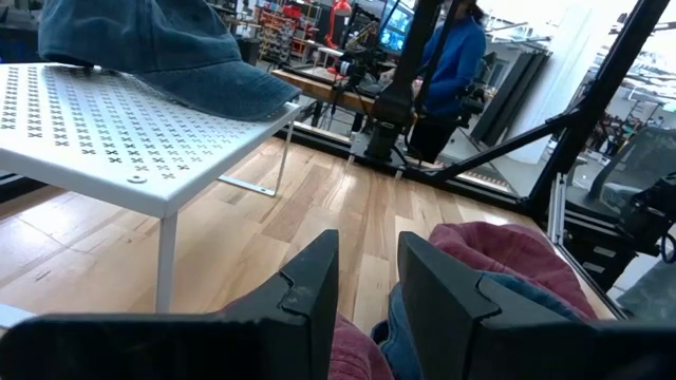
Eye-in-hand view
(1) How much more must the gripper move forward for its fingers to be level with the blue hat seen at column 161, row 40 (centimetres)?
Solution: 24.0 centimetres
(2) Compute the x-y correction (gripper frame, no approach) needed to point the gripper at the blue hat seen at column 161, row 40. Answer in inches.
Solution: Left 6.9 inches, then up 3.2 inches
